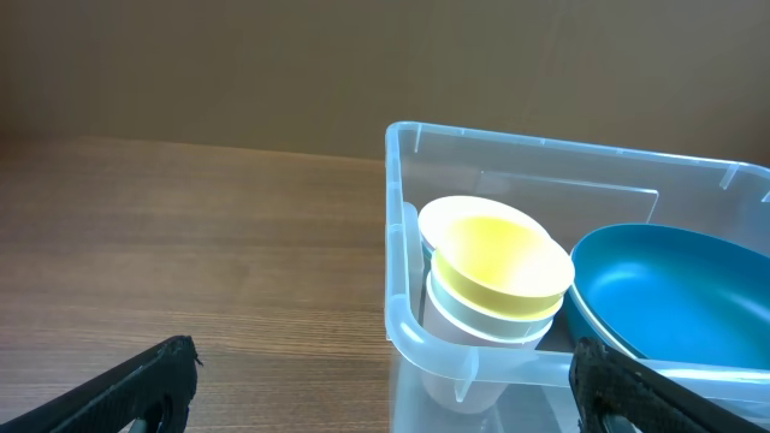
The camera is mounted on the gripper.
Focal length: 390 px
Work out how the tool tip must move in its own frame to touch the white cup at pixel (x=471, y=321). 4.5 cm to the right; 6.6 cm down; 8.8 cm forward
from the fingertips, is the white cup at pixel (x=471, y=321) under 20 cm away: yes
